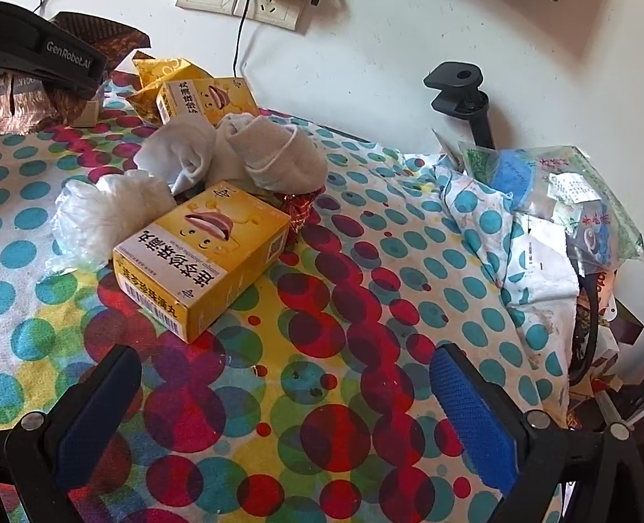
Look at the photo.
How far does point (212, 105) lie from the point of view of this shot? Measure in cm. approximately 26.8 centimeters
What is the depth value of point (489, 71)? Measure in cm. approximately 40.5 centimeters
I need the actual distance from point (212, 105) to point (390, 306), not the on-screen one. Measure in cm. approximately 22.1 centimeters
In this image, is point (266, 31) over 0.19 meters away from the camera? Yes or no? yes
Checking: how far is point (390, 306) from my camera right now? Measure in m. approximately 0.223 meters
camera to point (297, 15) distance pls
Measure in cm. approximately 35.8 centimeters
